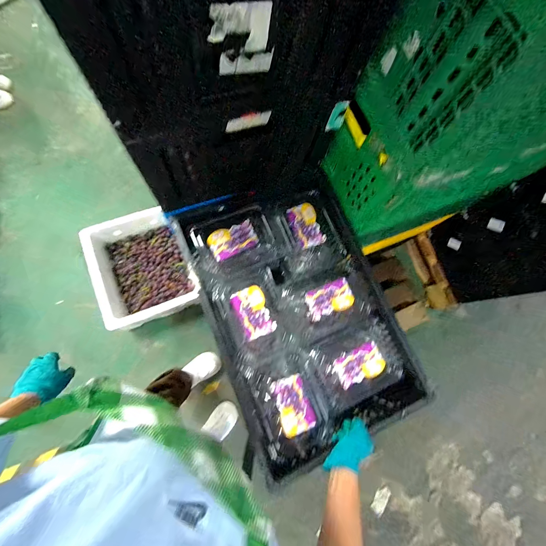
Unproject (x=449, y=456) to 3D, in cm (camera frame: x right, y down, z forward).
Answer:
(101.1, 105.1, 147.2)

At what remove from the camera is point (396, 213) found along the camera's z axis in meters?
0.560

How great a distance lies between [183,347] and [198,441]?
1186mm

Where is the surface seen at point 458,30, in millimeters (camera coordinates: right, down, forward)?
(224, -293, 312)

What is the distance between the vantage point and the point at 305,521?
18.11 inches

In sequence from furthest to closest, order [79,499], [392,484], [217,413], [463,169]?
[392,484], [217,413], [463,169], [79,499]

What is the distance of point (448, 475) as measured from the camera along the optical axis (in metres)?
1.463

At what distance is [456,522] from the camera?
1422mm

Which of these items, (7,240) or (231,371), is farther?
(7,240)

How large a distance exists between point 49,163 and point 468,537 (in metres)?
3.203

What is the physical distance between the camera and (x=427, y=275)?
160.8 cm

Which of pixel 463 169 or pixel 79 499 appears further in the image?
pixel 463 169

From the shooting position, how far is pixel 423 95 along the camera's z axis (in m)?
0.374

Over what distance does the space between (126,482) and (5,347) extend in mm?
1726

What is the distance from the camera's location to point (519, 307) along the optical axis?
2.011m

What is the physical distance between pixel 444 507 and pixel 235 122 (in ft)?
6.860

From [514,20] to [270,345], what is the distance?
1.976 feet

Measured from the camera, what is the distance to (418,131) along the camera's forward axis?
394 millimetres

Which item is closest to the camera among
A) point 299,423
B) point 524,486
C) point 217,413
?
point 299,423

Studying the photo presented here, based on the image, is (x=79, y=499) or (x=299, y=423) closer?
(x=79, y=499)

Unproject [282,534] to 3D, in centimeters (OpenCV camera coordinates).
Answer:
(1.7, 46.2, 45.4)

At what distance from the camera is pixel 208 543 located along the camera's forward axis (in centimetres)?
19.8

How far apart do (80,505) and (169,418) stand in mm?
112
